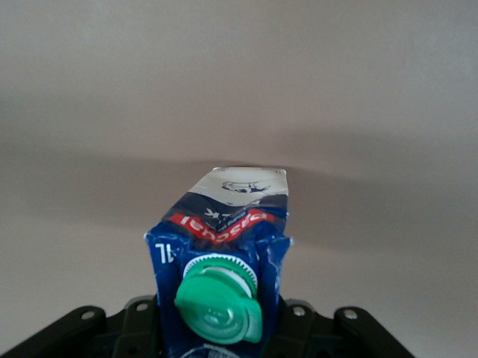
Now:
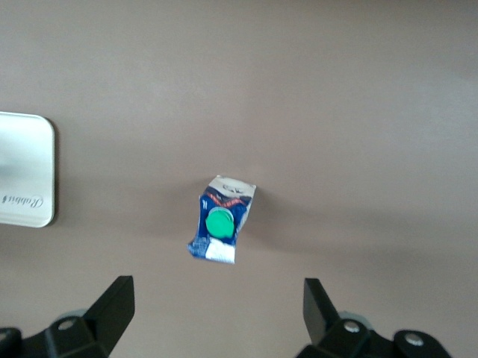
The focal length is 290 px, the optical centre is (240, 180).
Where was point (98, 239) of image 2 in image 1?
[31, 246]
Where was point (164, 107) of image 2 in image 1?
[115, 31]
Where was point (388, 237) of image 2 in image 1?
[462, 246]
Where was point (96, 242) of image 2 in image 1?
[28, 249]
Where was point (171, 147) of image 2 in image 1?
[132, 106]
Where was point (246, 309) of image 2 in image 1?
hidden
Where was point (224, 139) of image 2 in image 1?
[224, 95]
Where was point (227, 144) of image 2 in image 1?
[229, 102]
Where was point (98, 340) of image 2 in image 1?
on the gripper
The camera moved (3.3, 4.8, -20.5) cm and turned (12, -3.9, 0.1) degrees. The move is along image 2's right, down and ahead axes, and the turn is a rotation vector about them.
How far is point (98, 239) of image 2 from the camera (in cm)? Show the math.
In image 1: (31, 246)
Lens distortion: small
With the camera's turn undone = (31, 246) rotated by (-12, 3.9, -0.1) degrees = (46, 310)
Disparity in y = 310 - 239 = 71 px
Pixels from centre = 310 - 180 = 130 px
Depth = (focal length * move down - pixels from centre * move ahead) / disparity = (290 * 4.8 - 130 * (-20.5)) / 71 = (1392 - (-2665)) / 71 = 4057 / 71 = 57.1 cm
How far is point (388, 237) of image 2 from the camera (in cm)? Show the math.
In image 1: (462, 246)
Lens distortion: small
With the camera's turn undone = (462, 246) rotated by (-12, 3.9, -0.1) degrees = (515, 320)
Disparity in x = 515 - 388 = 127 px
Pixels from centre = 515 - 240 = 275 px
Depth = (focal length * move right - pixels from centre * move ahead) / disparity = (290 * 3.3 - 275 * (-20.5)) / 127 = (957 - (-5637.5)) / 127 = 6594.5 / 127 = 51.9 cm
